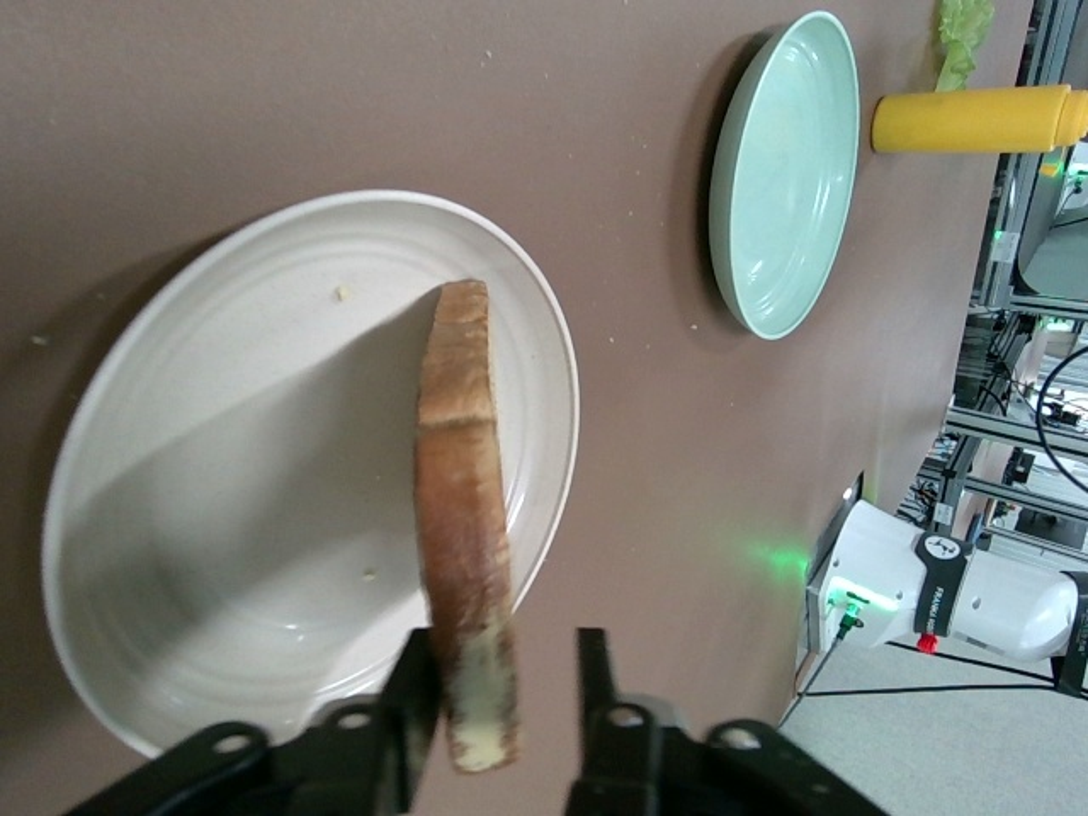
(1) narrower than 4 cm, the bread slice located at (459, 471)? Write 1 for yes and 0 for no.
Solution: 1
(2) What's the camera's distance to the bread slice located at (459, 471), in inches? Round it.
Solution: About 6 in
